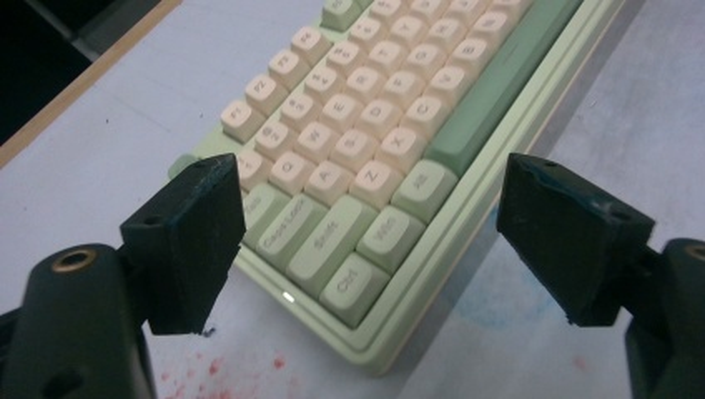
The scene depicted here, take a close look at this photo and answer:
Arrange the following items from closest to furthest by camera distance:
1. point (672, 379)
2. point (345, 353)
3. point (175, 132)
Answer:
point (672, 379) → point (345, 353) → point (175, 132)

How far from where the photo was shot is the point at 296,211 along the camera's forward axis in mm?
149

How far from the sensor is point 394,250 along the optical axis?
0.13 meters

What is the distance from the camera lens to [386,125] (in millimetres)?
159

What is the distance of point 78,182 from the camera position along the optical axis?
0.882 ft

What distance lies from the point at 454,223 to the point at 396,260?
26 mm

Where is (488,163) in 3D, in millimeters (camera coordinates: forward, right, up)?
(142, 53, 14)

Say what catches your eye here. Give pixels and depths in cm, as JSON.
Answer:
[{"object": "Ctrl key", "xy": [353, 281], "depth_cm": 12.7}]

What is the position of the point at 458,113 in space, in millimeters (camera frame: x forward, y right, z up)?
(150, 44, 36)

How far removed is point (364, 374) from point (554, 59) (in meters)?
0.15

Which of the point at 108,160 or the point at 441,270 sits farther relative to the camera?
the point at 108,160

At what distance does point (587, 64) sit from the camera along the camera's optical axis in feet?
0.57

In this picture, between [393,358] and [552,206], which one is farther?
[393,358]

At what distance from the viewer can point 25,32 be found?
1208 mm

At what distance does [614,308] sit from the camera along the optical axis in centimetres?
7.6

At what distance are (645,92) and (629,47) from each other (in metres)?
0.03

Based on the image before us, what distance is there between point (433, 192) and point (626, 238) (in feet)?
0.23

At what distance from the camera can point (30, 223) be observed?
0.26 metres
